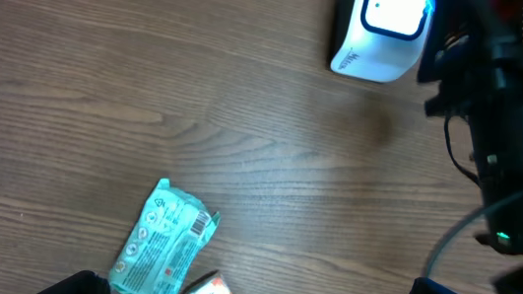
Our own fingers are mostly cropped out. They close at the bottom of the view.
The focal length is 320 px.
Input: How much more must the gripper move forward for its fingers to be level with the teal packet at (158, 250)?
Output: 19.0 centimetres
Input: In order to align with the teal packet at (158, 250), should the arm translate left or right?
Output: Left
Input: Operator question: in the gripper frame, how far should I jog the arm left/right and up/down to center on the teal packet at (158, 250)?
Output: 9.9 centimetres to the left, then 13.7 centimetres down
